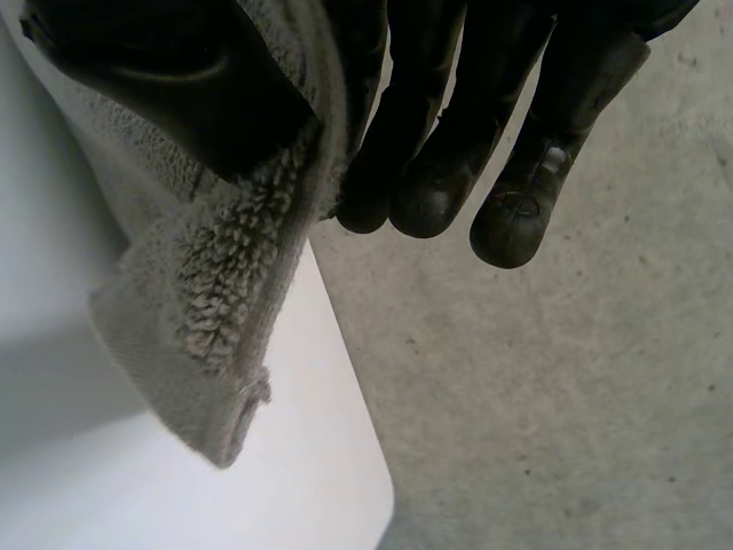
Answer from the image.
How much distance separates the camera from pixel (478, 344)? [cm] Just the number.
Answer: 66.5
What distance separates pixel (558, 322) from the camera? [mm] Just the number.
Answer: 624
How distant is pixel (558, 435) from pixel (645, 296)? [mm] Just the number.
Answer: 226
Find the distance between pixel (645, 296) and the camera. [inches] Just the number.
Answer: 23.0
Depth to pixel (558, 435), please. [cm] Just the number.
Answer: 63.4
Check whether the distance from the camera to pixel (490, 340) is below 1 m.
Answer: Yes
